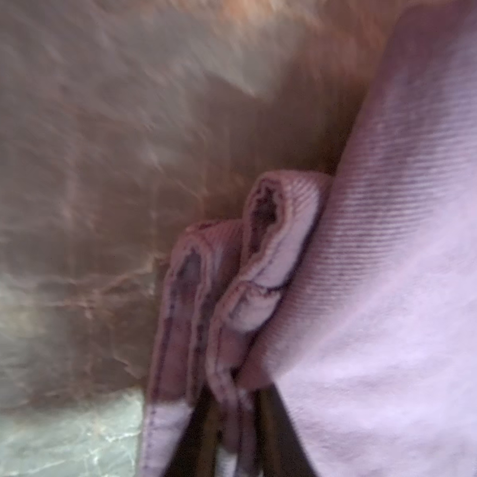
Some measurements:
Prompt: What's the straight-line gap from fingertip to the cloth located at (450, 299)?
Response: About 8.6 centimetres

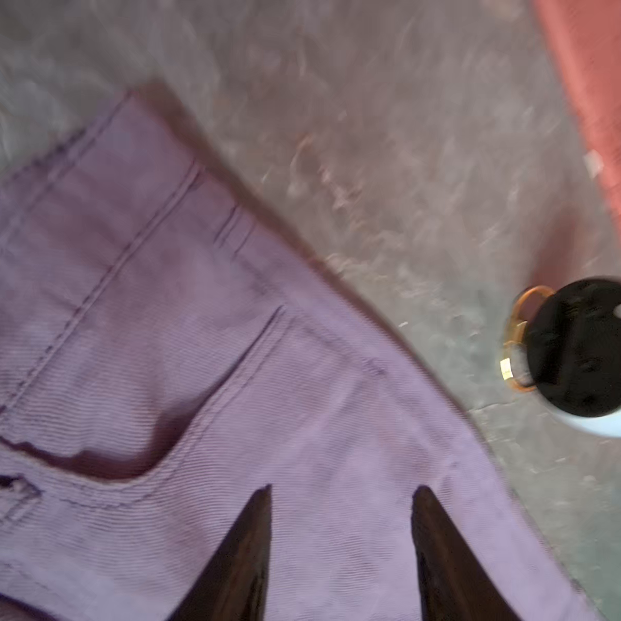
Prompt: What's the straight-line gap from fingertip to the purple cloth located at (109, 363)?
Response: About 10.9 centimetres

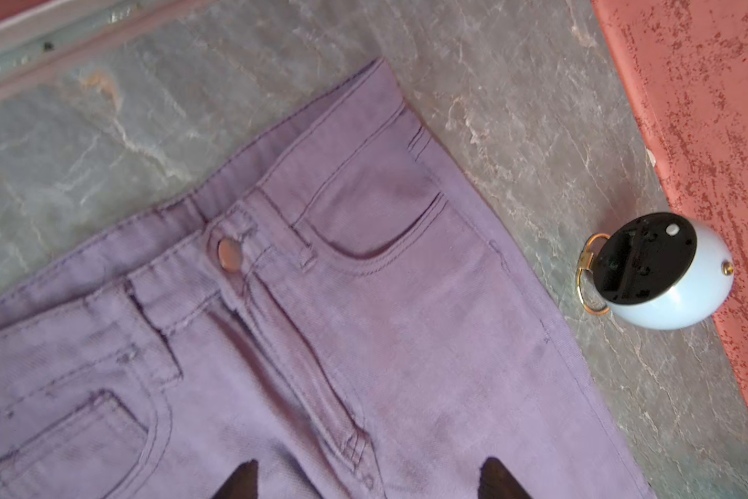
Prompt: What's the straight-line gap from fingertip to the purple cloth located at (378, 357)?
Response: About 15.4 centimetres

